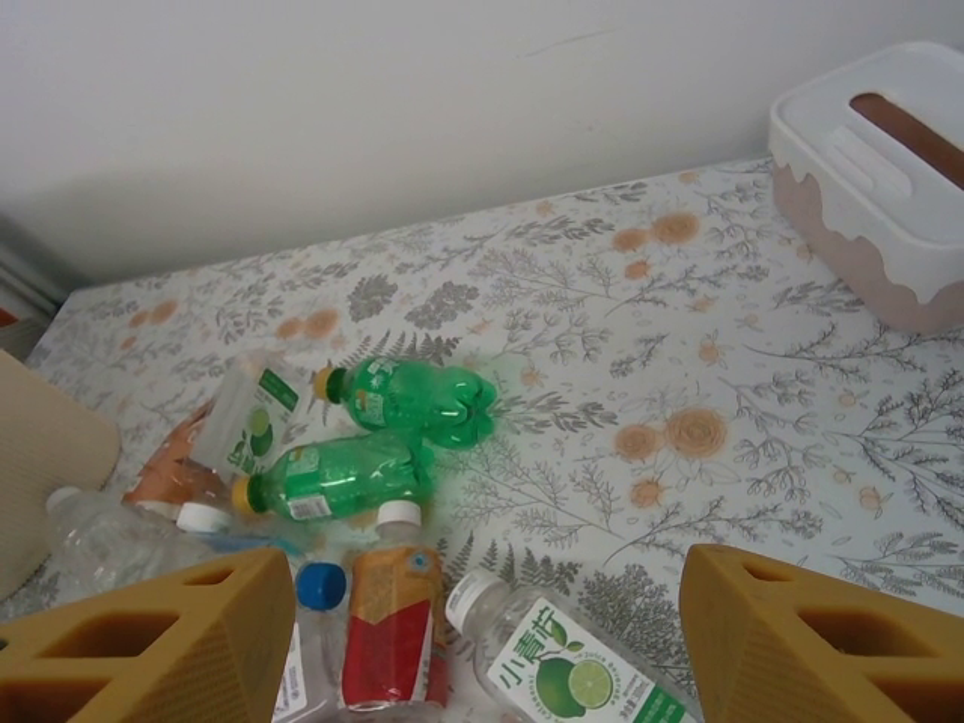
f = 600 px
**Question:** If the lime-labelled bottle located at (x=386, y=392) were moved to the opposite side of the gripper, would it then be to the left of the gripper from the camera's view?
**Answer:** no

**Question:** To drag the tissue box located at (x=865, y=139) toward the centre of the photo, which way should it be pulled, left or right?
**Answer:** left

